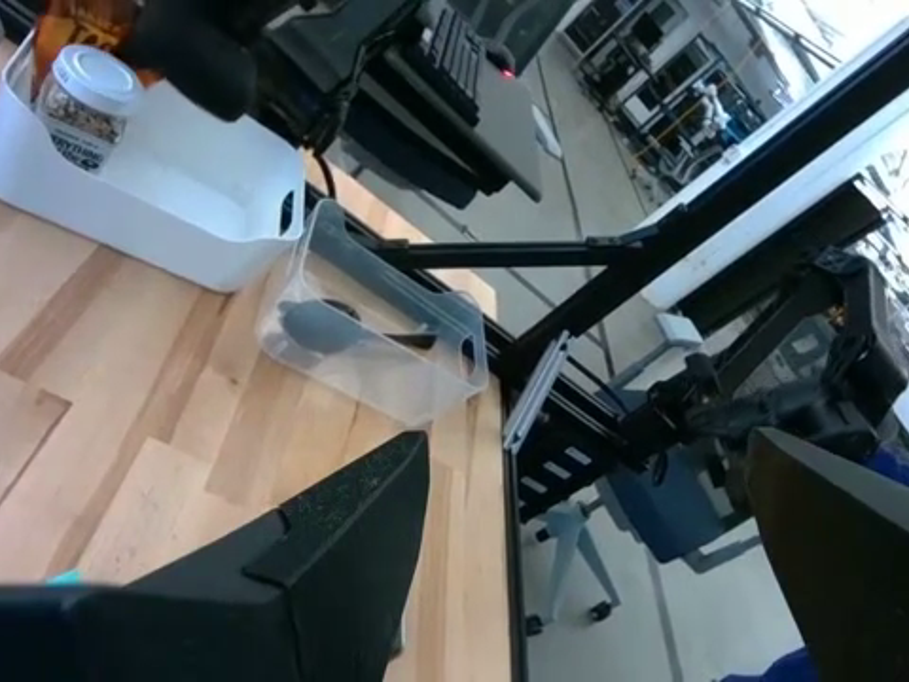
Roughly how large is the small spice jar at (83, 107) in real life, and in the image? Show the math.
Actual size ~ 6.6 cm
Opposite edges: (61, 150), (110, 56)
Size in the image = sqrt((110 - 61)**2 + (150 - 56)**2) = 106 px
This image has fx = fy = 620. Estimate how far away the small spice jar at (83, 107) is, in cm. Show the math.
Distance = focal length * actual size / size in the image = 620 * 6.6 / 106 = 38.6 cm
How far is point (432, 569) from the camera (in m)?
0.49
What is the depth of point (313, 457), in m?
0.47
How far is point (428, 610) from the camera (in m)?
0.47
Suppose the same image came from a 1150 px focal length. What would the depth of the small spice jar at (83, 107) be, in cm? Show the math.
Distance = focal length * actual size / size in the image = 1150 * 6.6 / 106 = 71.6 cm
